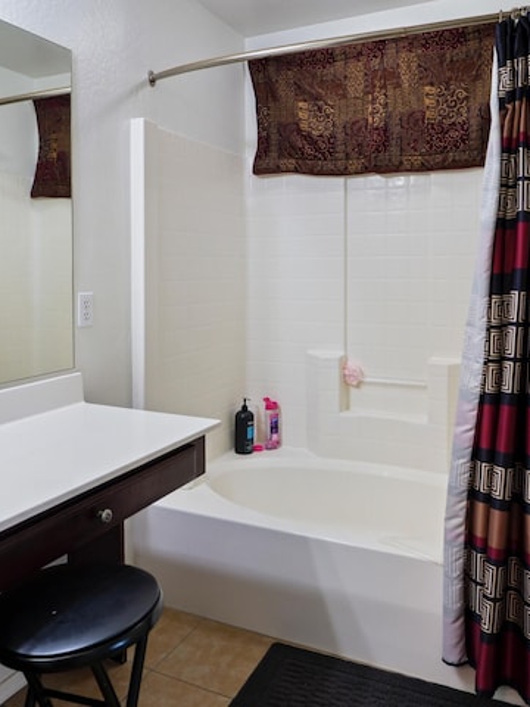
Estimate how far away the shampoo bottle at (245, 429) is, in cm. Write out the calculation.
Opposite edges: (244, 398), (243, 454)
Real size ≈ 26.5 cm
Size in the image = √((244 - 243)² + (454 - 398)²) = 56 px
Focal length ≈ 590 px
Distance = focal length × real size / size in the image = 590 × 26.5 / 56 = 279.2 cm
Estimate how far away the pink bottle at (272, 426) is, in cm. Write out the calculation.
Opposite edges: (271, 397), (272, 449)
Real size ≈ 25.1 cm
Size in the image = √((272 - 271)² + (449 - 397)²) = 52 px
Distance = focal length × real size / size in the image = 590 × 25.1 / 52 = 284.8 cm
